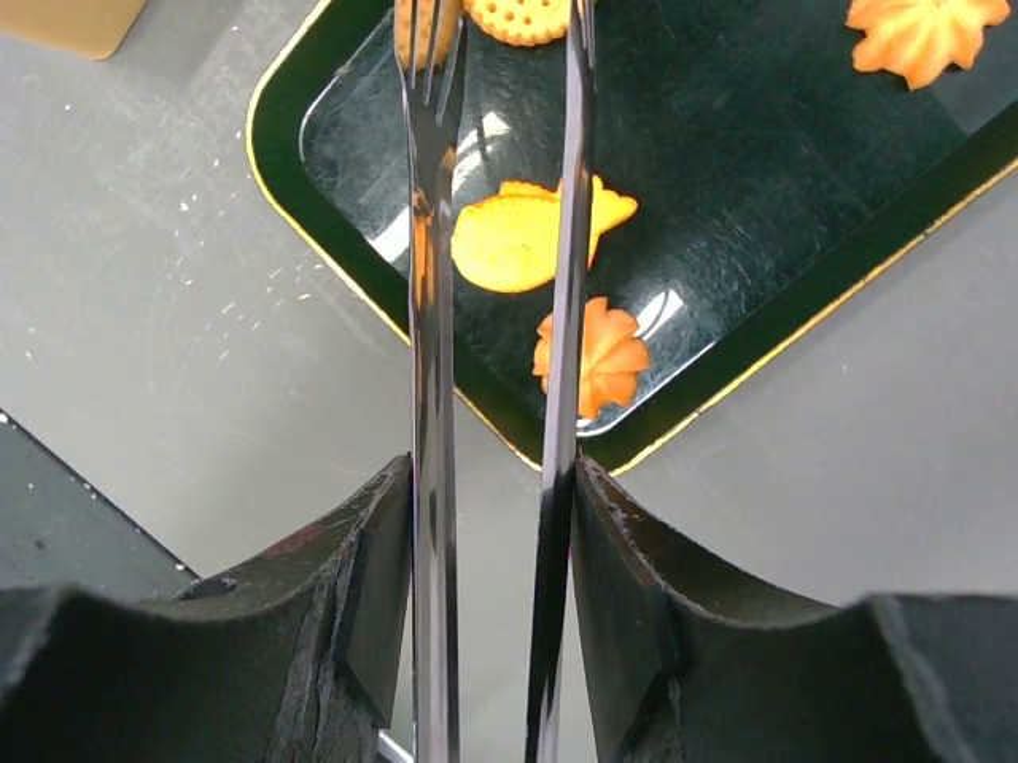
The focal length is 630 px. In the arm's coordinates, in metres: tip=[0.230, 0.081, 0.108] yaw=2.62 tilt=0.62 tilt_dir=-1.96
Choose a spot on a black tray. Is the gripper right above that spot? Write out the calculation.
Black tray: at (786, 170)
Spot straight below the gripper: (519, 374)
Error right in the image ≈ 0.090 m
Error up in the image ≈ 0.075 m
Image right, in the arm's axes = (cos(yaw), sin(yaw)) = (cos(2.62), sin(2.62)) = (-0.867, 0.498)
Image up, in the arm's axes = (-sin(yaw), cos(yaw)) = (-0.498, -0.867)
Move = error right · image right + error up · image up = 0.090 · (-0.867, 0.498) + 0.075 · (-0.498, -0.867) = (-0.115, -0.020) m
Target = tip + move = (0.230, 0.081) + (-0.115, -0.020) = (0.115, 0.061) m
Distance to move = √((-0.115)² + (-0.020)²) = 0.117 m
Lined up (within 0.02 m)? 0.117 ≥ 0.02, so no
